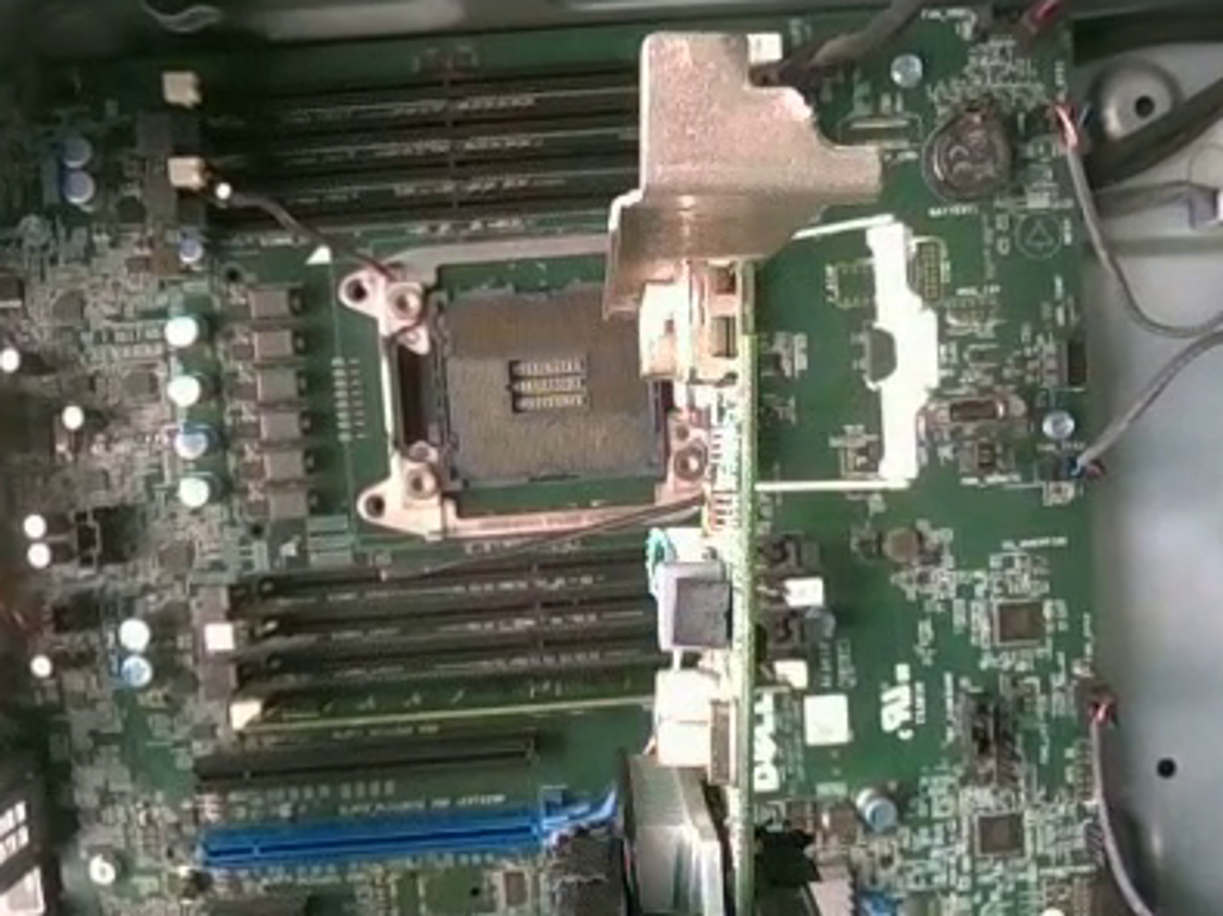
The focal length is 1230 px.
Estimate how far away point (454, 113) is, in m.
0.314
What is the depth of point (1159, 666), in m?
0.348
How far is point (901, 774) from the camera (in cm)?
33.2
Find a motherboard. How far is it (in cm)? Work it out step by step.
Position in the image: (401, 544)
Edges: (18, 558), (1077, 495)
Apparent size = sqrt((1077 - 18)**2 + (558 - 495)**2) = 1061 px
Actual size ~ 27.7 cm
Distance from the camera = focal length * actual size / apparent size = 1230 * 27.7 / 1061 = 32.1 cm
